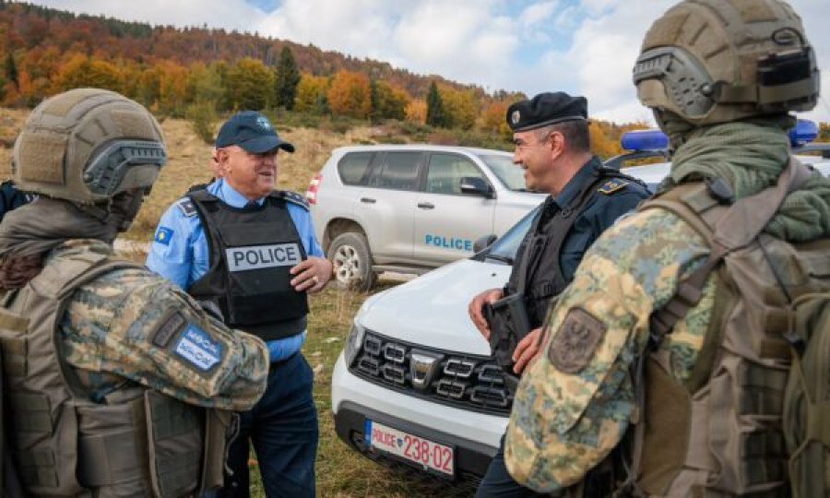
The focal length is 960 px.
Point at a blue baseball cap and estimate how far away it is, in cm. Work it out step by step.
Pixel: (251, 134)
Edge pixels: (219, 128), (293, 146)
Size in pixels = √((293 - 219)² + (146 - 128)²) = 76 px
Physical size ≈ 27.4 cm
Distance = focal length · physical size / size in pixels = 960 · 27.4 / 76 = 346.1 cm
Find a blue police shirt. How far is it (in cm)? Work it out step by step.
Pixel: (195, 253)
Edge pixels: (158, 229), (322, 256)
Size in pixels = √((322 - 158)² + (256 - 229)²) = 166 px
Physical size ≈ 57.5 cm
Distance = focal length · physical size / size in pixels = 960 · 57.5 / 166 = 332.5 cm
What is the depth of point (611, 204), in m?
2.992
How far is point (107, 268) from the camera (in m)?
2.409
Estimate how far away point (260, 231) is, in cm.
336.9
